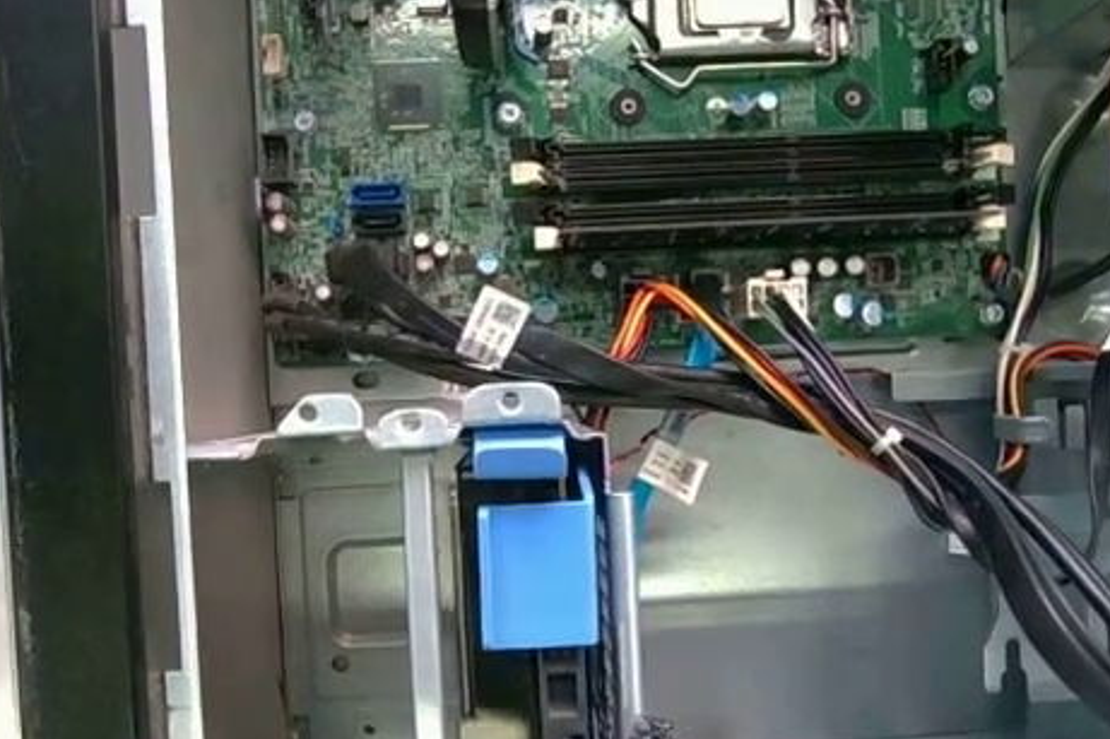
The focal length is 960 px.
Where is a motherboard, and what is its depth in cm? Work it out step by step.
Position in the image: (579, 61)
Edge pixels: (258, 81), (998, 81)
Apparent size = 998 − 258 = 740 px
Actual size ≈ 24.6 cm
Depth = focal length × actual size / apparent size = 960 × 24.6 / 740 = 31.9 cm
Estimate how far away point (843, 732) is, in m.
0.337
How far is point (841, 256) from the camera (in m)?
0.313
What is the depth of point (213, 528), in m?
0.250
